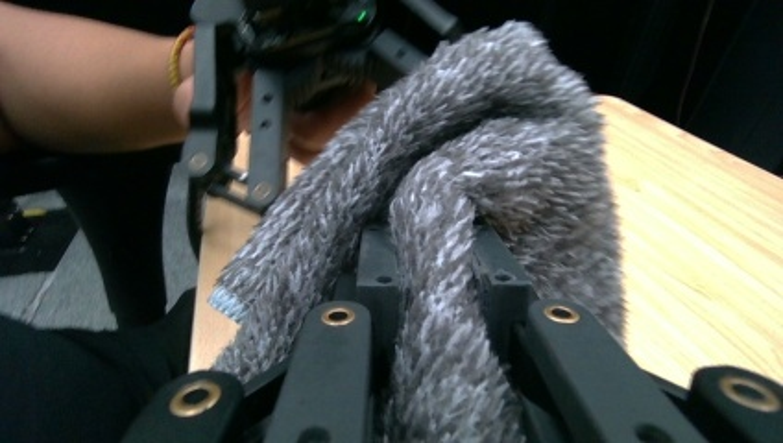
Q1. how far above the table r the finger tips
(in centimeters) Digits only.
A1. 13.4

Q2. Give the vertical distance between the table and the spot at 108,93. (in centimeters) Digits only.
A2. 10.9

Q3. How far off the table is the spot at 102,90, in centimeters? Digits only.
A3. 11.0

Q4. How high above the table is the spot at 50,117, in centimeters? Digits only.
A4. 8.7

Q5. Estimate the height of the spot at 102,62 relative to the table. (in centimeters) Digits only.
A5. 12.6

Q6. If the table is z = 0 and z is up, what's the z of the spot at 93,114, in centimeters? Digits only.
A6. 9.3

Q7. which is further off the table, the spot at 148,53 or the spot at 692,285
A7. spot at 148,53

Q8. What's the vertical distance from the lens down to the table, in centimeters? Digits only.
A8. 20.9

